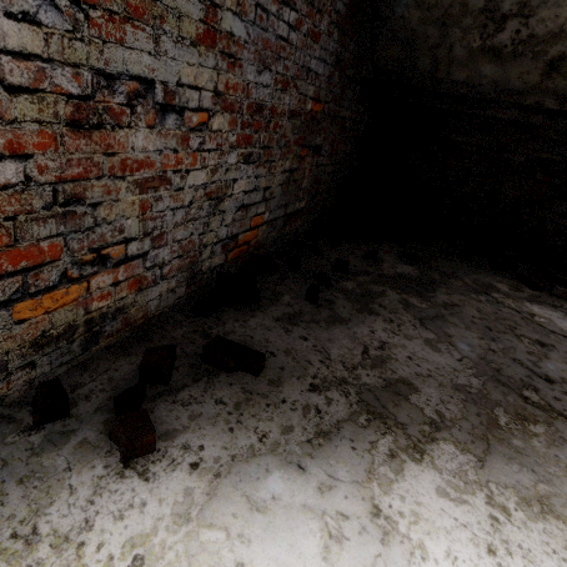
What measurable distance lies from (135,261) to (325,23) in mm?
2374

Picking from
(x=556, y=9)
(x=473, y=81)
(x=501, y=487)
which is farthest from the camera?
(x=473, y=81)

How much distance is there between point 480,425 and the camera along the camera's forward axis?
1835 mm

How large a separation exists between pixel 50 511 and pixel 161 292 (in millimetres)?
1157

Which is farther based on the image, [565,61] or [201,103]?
[565,61]

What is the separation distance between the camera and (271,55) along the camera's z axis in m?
2.41

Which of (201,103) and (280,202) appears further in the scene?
(280,202)

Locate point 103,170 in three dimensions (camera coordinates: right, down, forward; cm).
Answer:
(-69, -43, 155)

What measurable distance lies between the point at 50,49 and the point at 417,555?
191 centimetres

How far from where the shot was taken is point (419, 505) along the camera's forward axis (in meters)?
1.39

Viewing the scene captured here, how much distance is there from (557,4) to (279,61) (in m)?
2.18

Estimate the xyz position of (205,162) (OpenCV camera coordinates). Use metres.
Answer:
(-0.41, -0.65, 2.14)

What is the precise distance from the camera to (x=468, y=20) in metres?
3.24

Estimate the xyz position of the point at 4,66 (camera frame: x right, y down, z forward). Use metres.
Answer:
(-0.78, -0.60, 1.13)

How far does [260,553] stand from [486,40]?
402cm

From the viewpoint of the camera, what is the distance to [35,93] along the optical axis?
1226 millimetres

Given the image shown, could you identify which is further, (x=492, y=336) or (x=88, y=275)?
(x=492, y=336)

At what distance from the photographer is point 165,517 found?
1208 millimetres

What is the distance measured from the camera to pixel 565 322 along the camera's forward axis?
3.18 meters

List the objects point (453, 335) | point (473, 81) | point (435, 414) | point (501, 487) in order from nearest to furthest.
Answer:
1. point (501, 487)
2. point (435, 414)
3. point (453, 335)
4. point (473, 81)

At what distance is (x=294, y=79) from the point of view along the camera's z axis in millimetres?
2791

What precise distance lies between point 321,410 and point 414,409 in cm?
46

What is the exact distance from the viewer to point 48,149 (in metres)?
1.32
